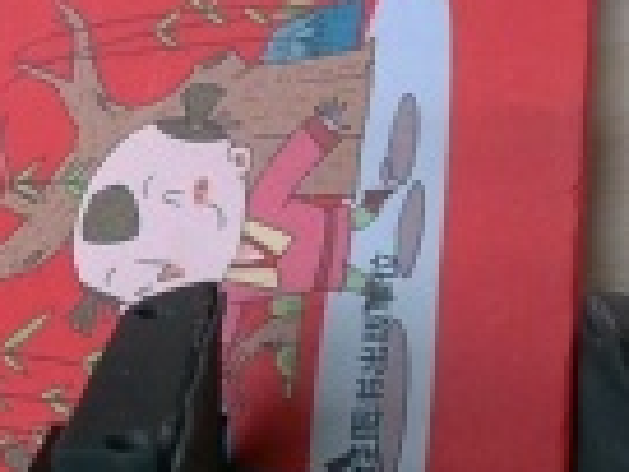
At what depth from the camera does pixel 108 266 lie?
0.112 metres

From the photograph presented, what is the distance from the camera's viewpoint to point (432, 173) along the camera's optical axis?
0.329ft

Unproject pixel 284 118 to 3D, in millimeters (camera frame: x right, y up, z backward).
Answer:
(-3, 13, -110)

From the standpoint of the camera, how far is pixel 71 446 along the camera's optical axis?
6.9 cm

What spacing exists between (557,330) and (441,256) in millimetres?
13

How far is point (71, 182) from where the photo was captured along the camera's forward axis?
0.120 m

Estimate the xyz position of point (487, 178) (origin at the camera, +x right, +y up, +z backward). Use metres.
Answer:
(0.017, 0.005, -0.098)

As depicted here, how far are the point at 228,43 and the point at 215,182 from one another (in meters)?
0.018

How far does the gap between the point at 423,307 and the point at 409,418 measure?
0.035ft

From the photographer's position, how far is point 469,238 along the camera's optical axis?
0.318ft

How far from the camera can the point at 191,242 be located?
108 millimetres

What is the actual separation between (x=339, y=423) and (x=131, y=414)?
0.027m

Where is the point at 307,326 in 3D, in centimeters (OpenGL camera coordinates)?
(-0.1, -0.9, -9.9)

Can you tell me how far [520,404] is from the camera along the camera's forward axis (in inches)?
3.56

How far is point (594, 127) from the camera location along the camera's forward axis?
0.401 feet

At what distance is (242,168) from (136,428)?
4.4 centimetres

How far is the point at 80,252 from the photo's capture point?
0.376 ft

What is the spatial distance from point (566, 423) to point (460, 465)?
0.010 meters
